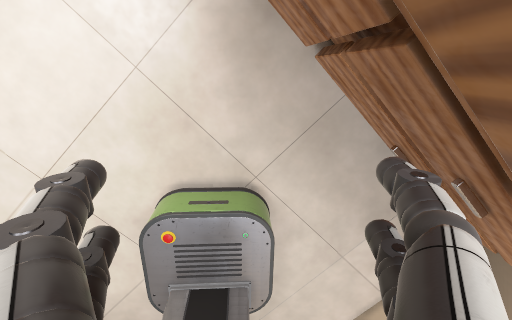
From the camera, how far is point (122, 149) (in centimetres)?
99.7

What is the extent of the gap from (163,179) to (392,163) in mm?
1031

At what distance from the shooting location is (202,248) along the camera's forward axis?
0.875 m

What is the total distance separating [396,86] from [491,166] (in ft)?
0.655

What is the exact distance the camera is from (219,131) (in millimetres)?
995

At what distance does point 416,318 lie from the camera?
0.047 metres

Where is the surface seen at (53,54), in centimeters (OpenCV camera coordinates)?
(-68.6, -35.7, 87.1)

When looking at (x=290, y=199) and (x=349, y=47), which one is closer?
(x=349, y=47)

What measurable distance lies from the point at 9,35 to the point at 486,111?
4.056 ft

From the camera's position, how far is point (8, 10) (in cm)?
82.1

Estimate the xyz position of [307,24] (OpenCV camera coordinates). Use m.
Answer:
(0.121, -0.318, 0.603)

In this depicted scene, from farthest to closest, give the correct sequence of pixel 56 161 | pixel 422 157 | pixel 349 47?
pixel 56 161 → pixel 422 157 → pixel 349 47

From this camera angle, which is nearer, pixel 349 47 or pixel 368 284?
pixel 349 47

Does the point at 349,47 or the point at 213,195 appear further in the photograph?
the point at 213,195

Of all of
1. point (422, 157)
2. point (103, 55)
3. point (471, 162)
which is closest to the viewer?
point (471, 162)

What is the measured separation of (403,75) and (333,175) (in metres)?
0.708

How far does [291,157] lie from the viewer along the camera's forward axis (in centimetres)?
104.9

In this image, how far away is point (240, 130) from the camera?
998 millimetres

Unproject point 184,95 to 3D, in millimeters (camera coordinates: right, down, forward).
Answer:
(-262, -236, 941)

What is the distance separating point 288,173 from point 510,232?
0.669 m

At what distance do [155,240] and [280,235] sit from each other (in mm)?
556

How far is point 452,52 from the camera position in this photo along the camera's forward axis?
173 millimetres

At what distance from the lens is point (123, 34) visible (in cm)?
86.3
